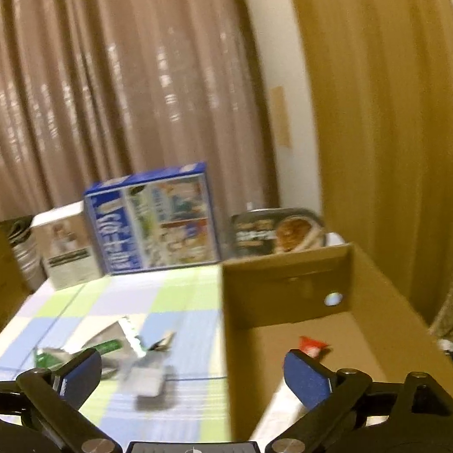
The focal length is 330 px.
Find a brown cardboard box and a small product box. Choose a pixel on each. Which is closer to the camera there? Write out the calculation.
Brown cardboard box: at (274, 297), depth ~ 49.7 cm
Small product box: at (151, 221), depth ~ 71.5 cm
Depths: 49.7 < 71.5
Closer: brown cardboard box
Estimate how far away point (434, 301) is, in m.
0.847
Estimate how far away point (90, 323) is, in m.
0.633
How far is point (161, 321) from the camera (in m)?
0.600
